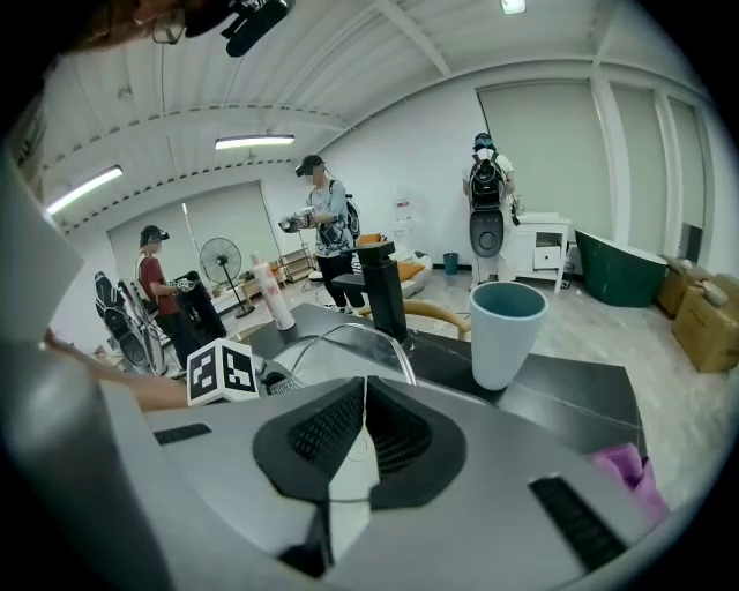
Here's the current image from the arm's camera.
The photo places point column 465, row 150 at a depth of 5.8 feet.
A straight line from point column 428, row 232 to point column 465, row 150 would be 4.3 feet long.
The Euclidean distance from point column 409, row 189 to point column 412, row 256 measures 3.7 feet.
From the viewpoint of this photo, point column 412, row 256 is 7.7 feet away.
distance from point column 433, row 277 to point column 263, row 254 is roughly 12.6 feet
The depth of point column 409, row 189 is 8.2 feet.
